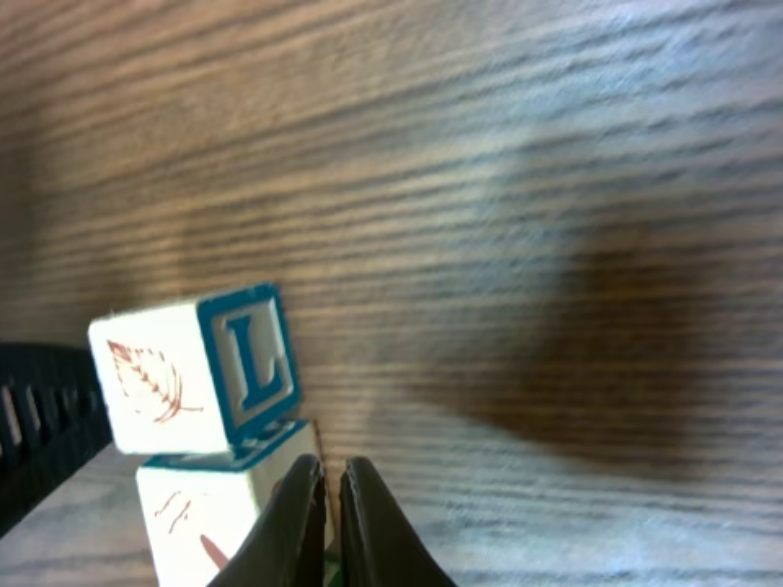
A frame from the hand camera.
(1) Tell me the width of the cream wooden hammer cube at (194, 357) in the real world. [m]
Solution: 0.041 metres.
(2) In this picture, how far from the camera is the cream wooden hammer cube at (194, 357) in m?
Solution: 0.101 metres.
